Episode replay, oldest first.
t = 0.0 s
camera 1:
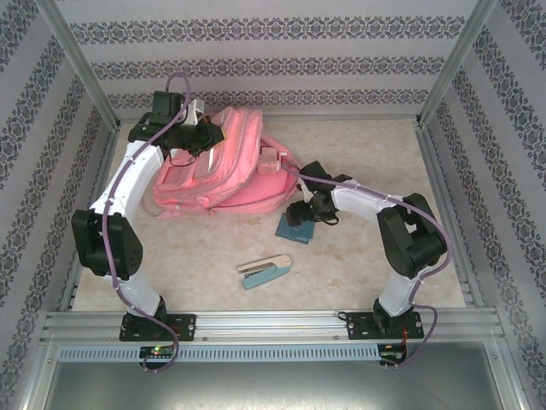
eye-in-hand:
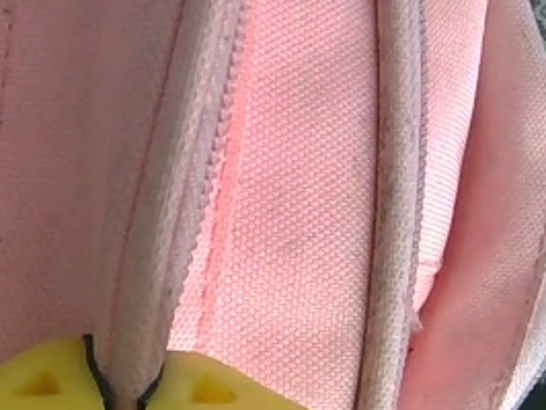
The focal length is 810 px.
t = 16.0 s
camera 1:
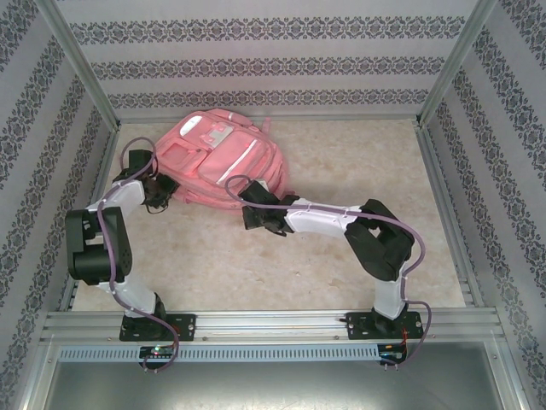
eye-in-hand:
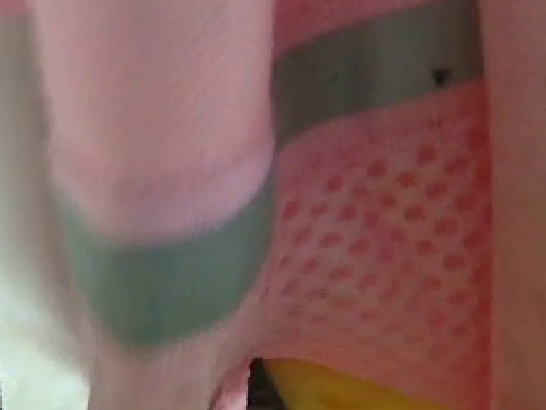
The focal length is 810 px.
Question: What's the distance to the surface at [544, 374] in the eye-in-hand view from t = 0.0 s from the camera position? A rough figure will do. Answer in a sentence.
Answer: The scene depth at the surface at [544, 374] in the eye-in-hand view from t = 0.0 s is 82 cm.

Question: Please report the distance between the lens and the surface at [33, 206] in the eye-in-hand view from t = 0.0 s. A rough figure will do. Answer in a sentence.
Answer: Along the camera's viewing axis, the surface at [33, 206] in the eye-in-hand view from t = 0.0 s is 11 cm out.

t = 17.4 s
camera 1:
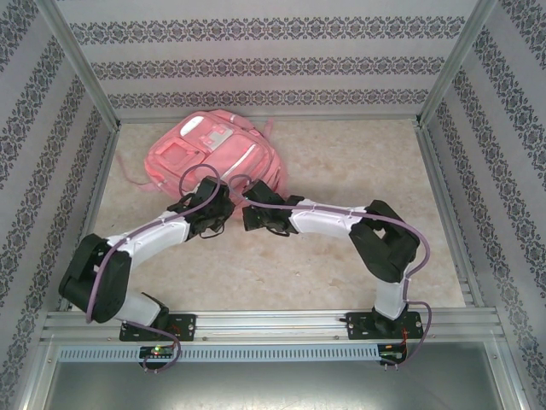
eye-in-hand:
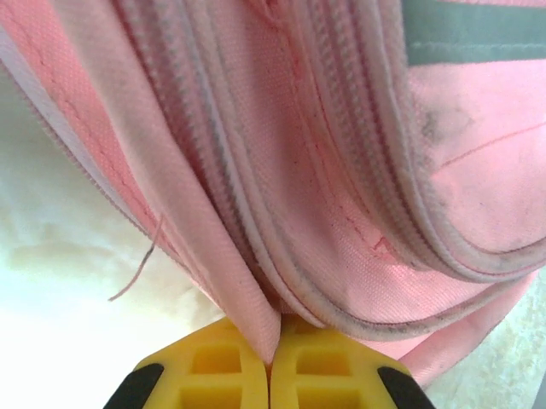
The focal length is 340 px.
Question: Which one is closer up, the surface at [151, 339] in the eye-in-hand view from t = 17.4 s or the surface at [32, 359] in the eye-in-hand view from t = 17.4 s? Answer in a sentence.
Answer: Depth-wise, of the surface at [151, 339] in the eye-in-hand view from t = 17.4 s and the surface at [32, 359] in the eye-in-hand view from t = 17.4 s, the nearer is the surface at [32, 359] in the eye-in-hand view from t = 17.4 s.

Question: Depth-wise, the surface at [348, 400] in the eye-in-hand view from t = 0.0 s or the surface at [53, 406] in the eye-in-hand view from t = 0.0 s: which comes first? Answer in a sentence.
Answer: Checking the surface at [348, 400] in the eye-in-hand view from t = 0.0 s against the surface at [53, 406] in the eye-in-hand view from t = 0.0 s, the one with less depth is the surface at [53, 406] in the eye-in-hand view from t = 0.0 s.

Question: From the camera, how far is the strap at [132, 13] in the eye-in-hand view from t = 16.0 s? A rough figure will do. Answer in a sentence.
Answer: The strap at [132, 13] in the eye-in-hand view from t = 16.0 s has a depth from the camera of 7 cm.

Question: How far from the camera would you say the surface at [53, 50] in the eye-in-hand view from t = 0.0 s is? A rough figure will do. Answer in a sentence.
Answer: The scene depth at the surface at [53, 50] in the eye-in-hand view from t = 0.0 s is 11 cm.

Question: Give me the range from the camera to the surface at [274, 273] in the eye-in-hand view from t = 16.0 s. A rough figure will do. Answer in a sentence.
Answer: The estimated depth of the surface at [274, 273] in the eye-in-hand view from t = 16.0 s from the camera is 9 cm.

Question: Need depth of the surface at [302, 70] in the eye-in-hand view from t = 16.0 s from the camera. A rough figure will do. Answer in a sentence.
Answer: The distance from the camera to the surface at [302, 70] in the eye-in-hand view from t = 16.0 s is 9 cm.

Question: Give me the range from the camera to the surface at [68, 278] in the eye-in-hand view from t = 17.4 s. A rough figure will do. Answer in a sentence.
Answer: Along the camera's viewing axis, the surface at [68, 278] in the eye-in-hand view from t = 17.4 s is 13 cm out.

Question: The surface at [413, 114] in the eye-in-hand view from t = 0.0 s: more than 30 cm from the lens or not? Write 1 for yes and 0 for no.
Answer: 0

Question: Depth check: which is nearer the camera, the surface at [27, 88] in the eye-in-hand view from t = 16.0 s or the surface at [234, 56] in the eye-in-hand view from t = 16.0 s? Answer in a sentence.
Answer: Measured from the camera, the closer of the surface at [27, 88] in the eye-in-hand view from t = 16.0 s and the surface at [234, 56] in the eye-in-hand view from t = 16.0 s is the surface at [234, 56] in the eye-in-hand view from t = 16.0 s.

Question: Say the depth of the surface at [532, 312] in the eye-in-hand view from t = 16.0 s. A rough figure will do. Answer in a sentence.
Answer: The distance from the camera to the surface at [532, 312] in the eye-in-hand view from t = 16.0 s is 8 cm.

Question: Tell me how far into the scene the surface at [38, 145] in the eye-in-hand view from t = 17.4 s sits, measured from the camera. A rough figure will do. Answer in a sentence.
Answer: The camera sees the surface at [38, 145] in the eye-in-hand view from t = 17.4 s at a depth of 12 cm.

